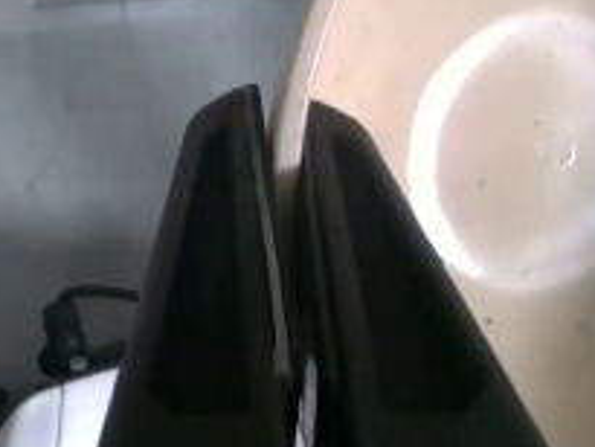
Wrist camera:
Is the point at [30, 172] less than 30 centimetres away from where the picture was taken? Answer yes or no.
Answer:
No.
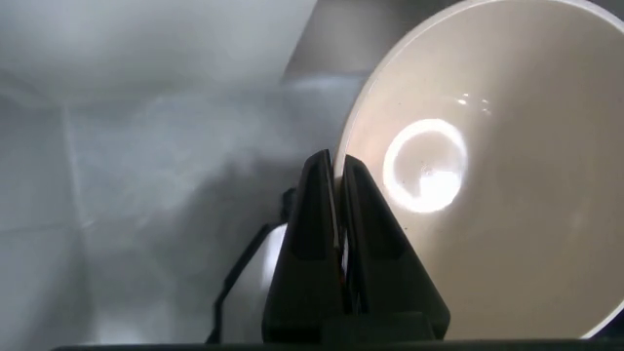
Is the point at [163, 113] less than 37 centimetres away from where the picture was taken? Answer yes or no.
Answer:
No.
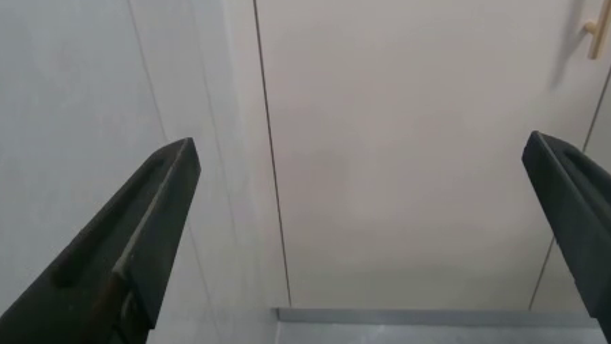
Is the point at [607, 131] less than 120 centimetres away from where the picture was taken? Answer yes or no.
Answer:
Yes.
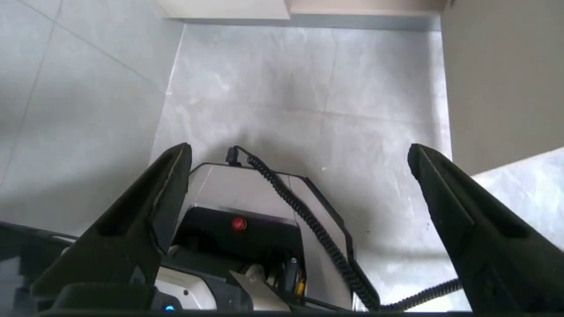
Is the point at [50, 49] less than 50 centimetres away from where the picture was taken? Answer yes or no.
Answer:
No.
